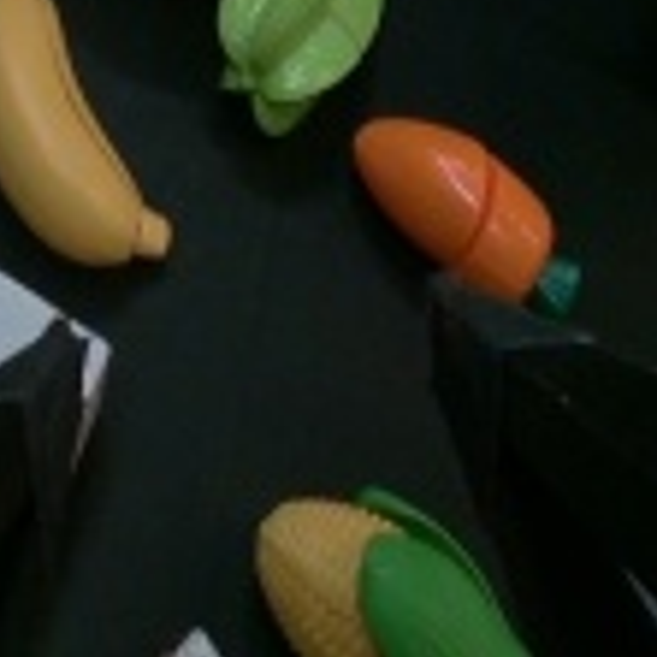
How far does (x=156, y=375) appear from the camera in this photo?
270 millimetres

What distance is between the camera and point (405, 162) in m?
0.298

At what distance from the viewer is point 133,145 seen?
0.291m

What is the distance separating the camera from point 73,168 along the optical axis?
0.255m
